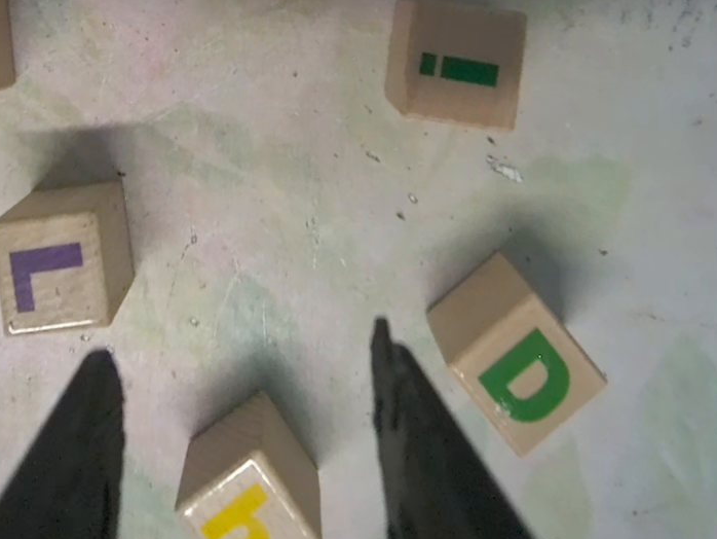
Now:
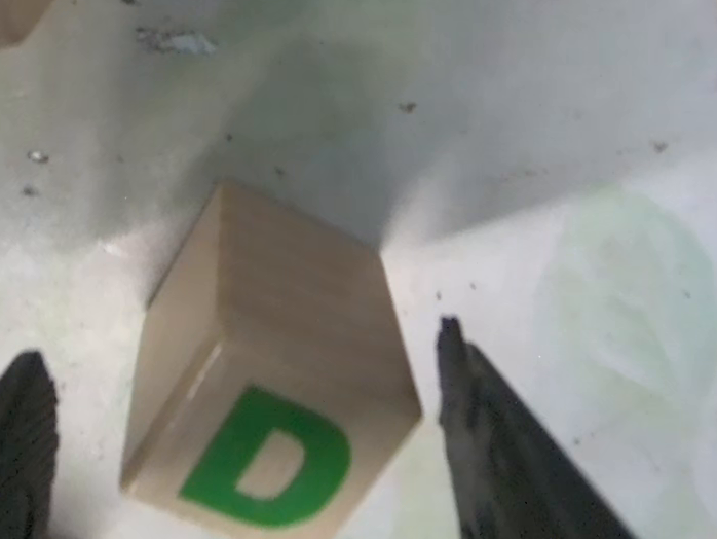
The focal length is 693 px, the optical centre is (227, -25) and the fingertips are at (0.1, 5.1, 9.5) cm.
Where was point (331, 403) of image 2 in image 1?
[569, 355]
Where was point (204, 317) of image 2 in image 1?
[516, 291]
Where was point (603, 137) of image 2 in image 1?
[695, 312]
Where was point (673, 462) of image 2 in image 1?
out of view
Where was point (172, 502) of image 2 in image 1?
[473, 381]
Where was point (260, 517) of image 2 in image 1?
[511, 409]
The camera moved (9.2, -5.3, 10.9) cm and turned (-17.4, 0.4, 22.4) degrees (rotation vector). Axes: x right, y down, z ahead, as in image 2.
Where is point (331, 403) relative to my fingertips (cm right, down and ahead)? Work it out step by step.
Same point in image 1: (569, 355)
Lens distortion: small
Corrected for the turn = (569, 355) rotated by (17.4, -0.4, -22.4) degrees = (606, -21)
Parallax in y = -21 - 403 = -424 px
Pixels from centre = -21 - (-25) = 4 px
Depth = (focal length * move down - pixels from centre * move ahead) / parallax = (693 * (-5.3) - 4 * 10.9) / (-424) = (-3672.9 - 43.6) / (-424) = -3716.5 / (-424) = 8.8 cm
Right of the camera: about 1.3 cm
Down from the camera: about 5.0 cm
From the fingertips = (right, down, depth) - fingertips = (1.3, 5.0, 8.8) - (0.1, 5.1, 9.5) = (1.2, -0.1, -0.7) cm
Between the fingers? yes
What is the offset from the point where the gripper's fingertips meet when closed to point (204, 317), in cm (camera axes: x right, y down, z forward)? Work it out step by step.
Same point in image 1: (516, 291)
Lens distortion: small
Corrected for the turn = (516, 291) rotated by (17.4, -0.4, -22.4) degrees = (546, -55)
Parallax in y = -55 - 317 = -372 px
Pixels from centre = -55 - (-25) = -30 px
Depth = (focal length * move down - pixels from centre * move ahead) / parallax = (693 * (-5.3) - (-30) * 10.9) / (-372) = (-3672.9 - (-327)) / (-372) = -3345.9 / (-372) = 9.0 cm
Right of the camera: about -0.3 cm
Down from the camera: about 4.1 cm
From the fingertips = (right, down, depth) - fingertips = (-0.3, 4.1, 9.0) - (0.1, 5.1, 9.5) = (-0.4, -1.0, -0.5) cm
Between the fingers? maybe
